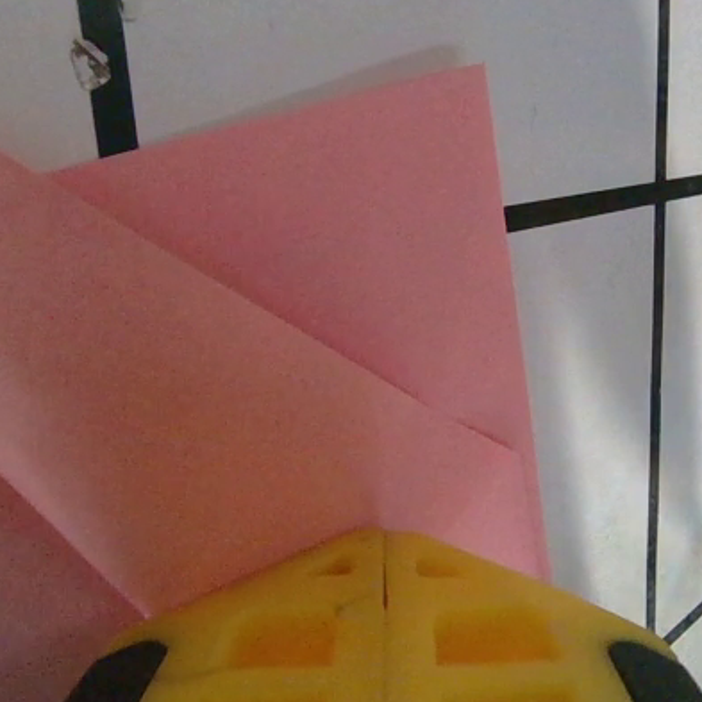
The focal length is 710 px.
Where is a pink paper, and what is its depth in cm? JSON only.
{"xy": [195, 440], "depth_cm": 7.6}
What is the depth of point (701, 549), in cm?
16.2
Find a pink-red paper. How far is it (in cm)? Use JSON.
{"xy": [238, 358], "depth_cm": 7.8}
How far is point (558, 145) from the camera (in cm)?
10.9
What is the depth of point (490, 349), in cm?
10.5
